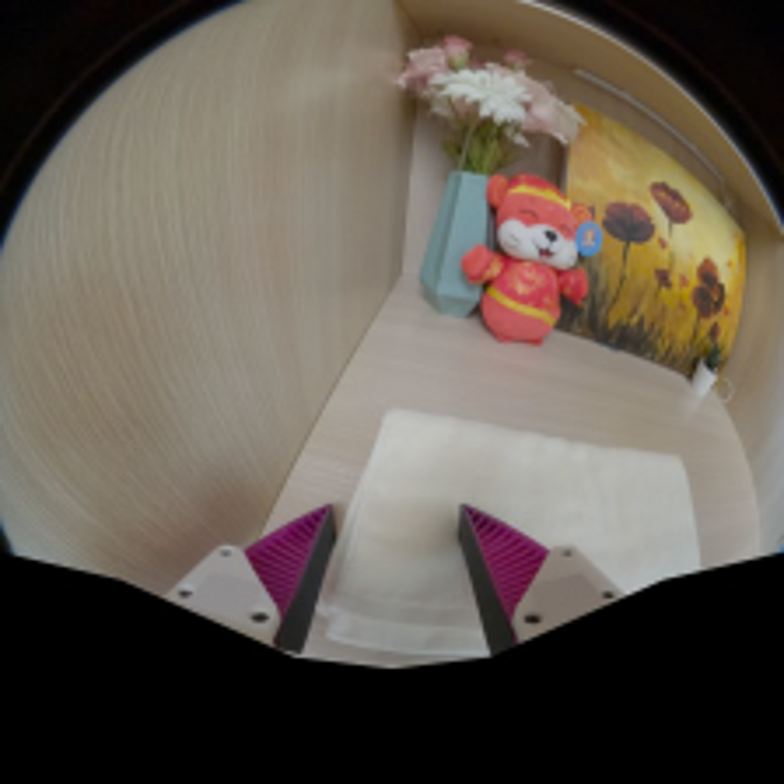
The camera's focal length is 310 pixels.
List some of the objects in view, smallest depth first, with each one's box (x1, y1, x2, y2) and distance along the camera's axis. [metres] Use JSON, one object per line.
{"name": "white cloth", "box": [318, 410, 700, 658], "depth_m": 0.167}
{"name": "red plush tiger toy", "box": [462, 175, 588, 343], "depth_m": 0.275}
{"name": "blue vase", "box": [420, 172, 494, 318], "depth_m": 0.316}

